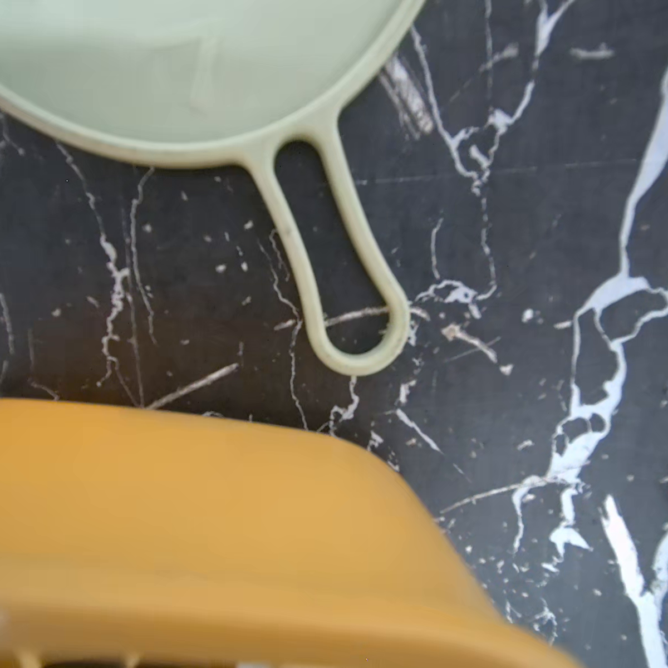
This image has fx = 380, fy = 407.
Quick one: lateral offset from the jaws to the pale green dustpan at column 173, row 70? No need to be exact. left 29 millimeters
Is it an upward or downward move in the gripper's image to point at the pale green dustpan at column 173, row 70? up
